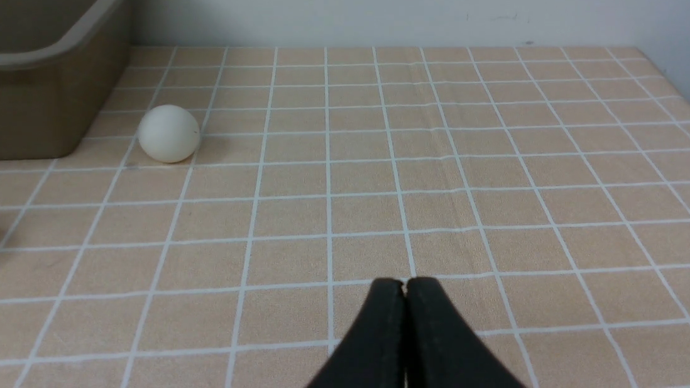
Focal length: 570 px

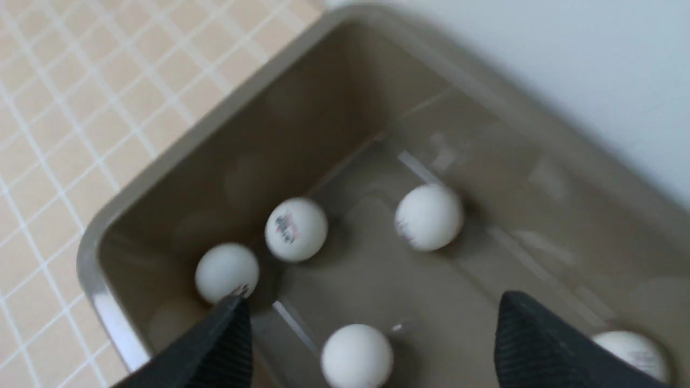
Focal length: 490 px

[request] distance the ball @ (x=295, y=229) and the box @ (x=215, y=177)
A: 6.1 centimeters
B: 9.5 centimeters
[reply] A: 6.1 centimeters
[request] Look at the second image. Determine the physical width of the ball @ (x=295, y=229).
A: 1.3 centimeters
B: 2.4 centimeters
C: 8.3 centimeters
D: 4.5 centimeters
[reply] D: 4.5 centimeters
